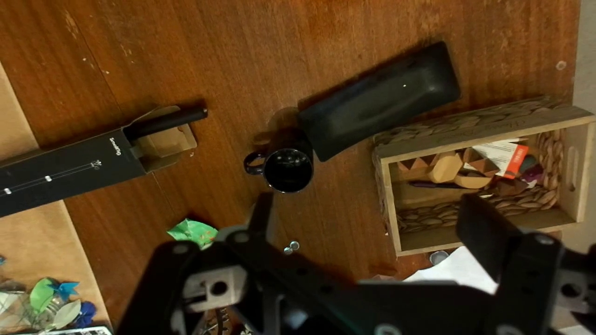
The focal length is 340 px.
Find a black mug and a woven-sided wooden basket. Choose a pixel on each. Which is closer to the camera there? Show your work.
Black mug: at (286, 168), depth: about 59.3 cm
Woven-sided wooden basket: at (555, 126), depth: about 47.2 cm
Depths: 47.2 < 59.3
Closer to the camera: woven-sided wooden basket
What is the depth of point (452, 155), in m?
0.582
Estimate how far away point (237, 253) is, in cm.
10.7
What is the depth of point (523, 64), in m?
0.551
